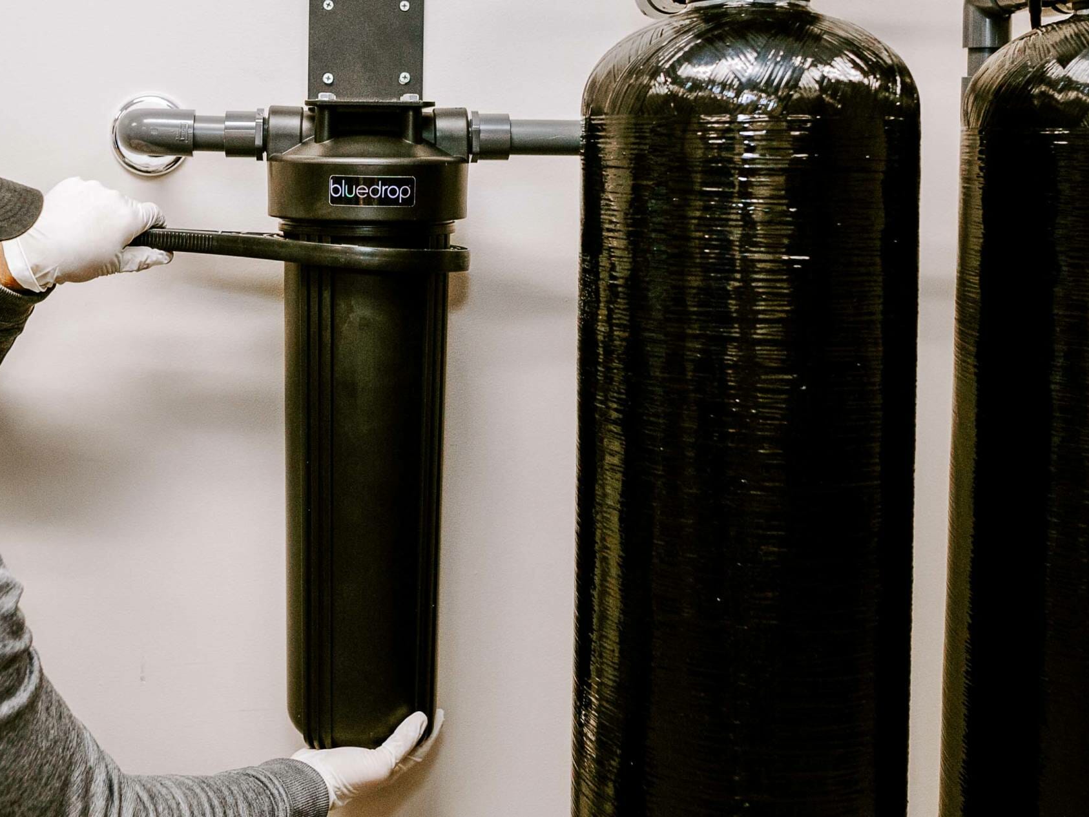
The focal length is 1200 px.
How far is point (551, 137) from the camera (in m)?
1.001
